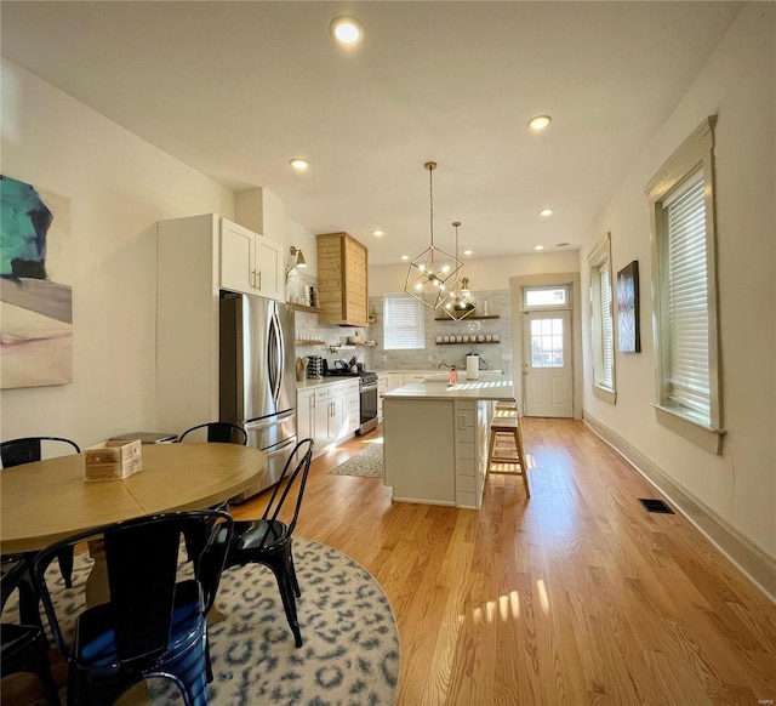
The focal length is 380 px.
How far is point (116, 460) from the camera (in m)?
1.482
